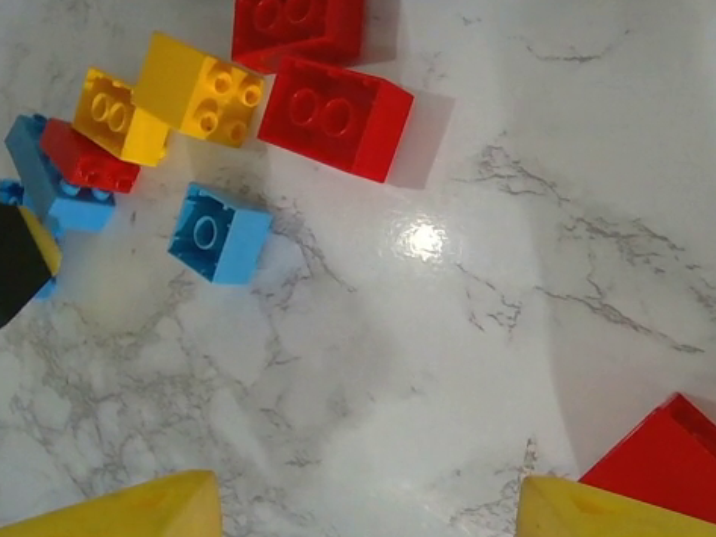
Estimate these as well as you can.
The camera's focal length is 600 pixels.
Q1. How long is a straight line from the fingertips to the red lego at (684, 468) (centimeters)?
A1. About 7.8 centimeters straight-line.

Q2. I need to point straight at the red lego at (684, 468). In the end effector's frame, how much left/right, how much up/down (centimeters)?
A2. The gripper should go 6.9 centimeters right and 2.1 centimeters down.

